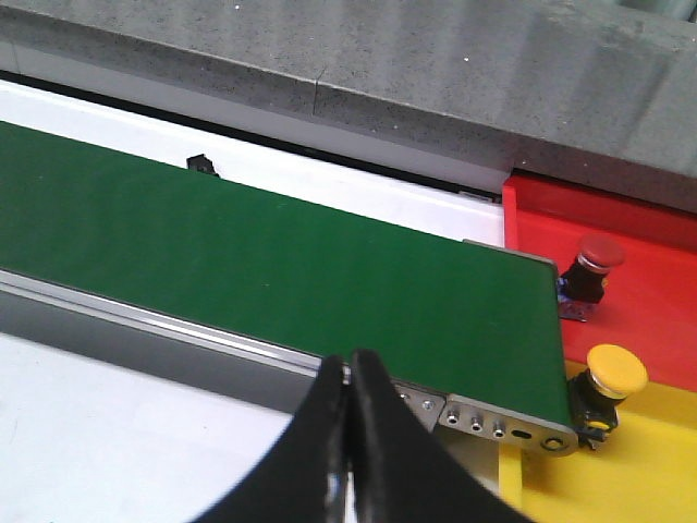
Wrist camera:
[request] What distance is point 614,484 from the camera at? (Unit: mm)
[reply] about 368 millimetres
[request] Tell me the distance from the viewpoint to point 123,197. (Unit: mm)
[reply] about 409 millimetres
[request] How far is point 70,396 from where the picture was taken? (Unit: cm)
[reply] about 36.1 centimetres
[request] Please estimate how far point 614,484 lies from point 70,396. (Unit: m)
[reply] about 0.372 metres
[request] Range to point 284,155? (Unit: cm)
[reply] about 61.6 centimetres
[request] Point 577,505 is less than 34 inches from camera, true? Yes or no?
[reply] yes
